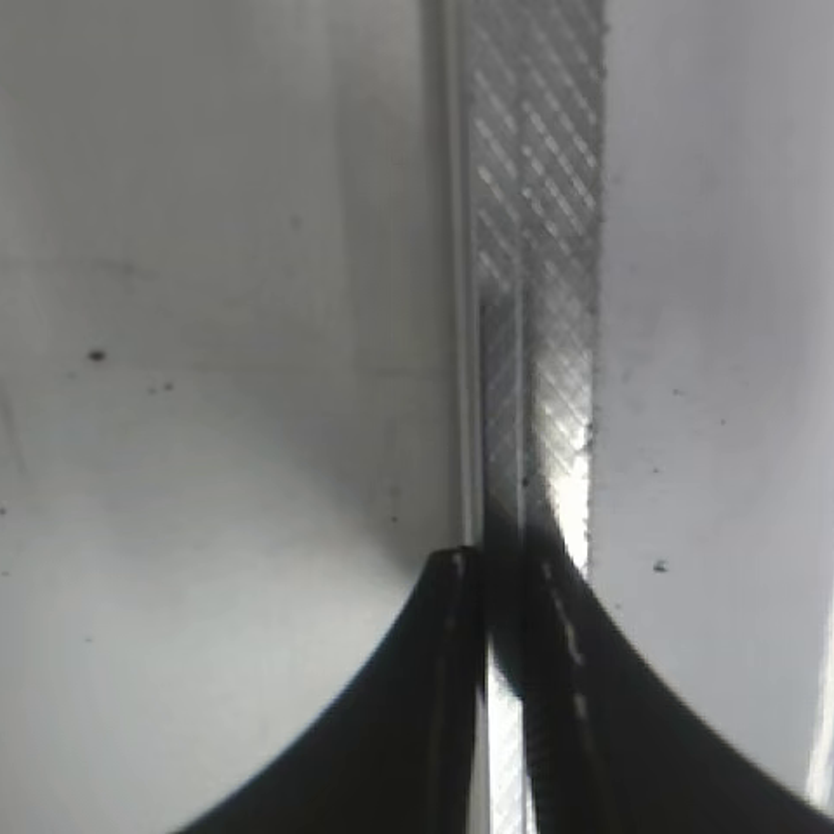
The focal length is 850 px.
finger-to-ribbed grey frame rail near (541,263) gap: 2.1in
